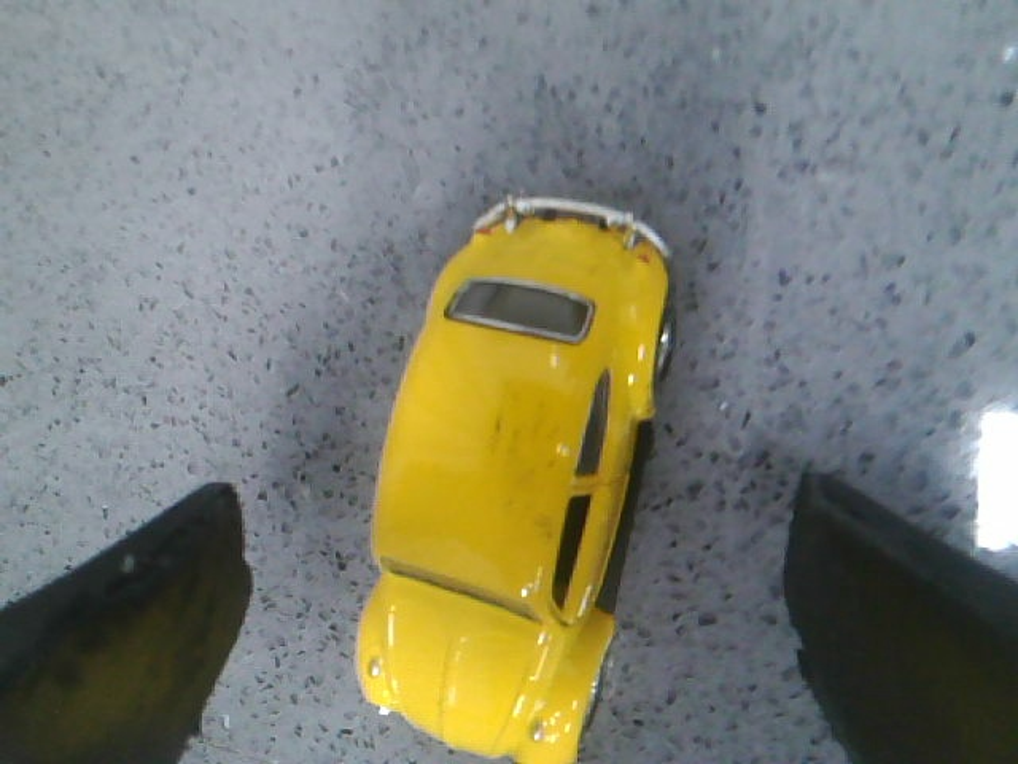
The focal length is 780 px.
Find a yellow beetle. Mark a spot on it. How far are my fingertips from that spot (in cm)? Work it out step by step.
Where the fingertips would meet: at (507, 573), depth ≈ 11.6 cm
Yellow beetle: at (543, 350), depth ≈ 13.1 cm
Ahead = object depth - fingertip depth = 13.1 - 11.6 = 1.5 cm
Right of the fingertips ≈ 0.6 cm
Down from the fingertips ≈ -3.3 cm
Distance = √(ahead² + right² + down²) = √(1.5² + 0.6² + (-3.3)²) = 3.7 cm
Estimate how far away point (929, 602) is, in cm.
8.0
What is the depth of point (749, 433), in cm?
15.2
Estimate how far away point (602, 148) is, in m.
0.165
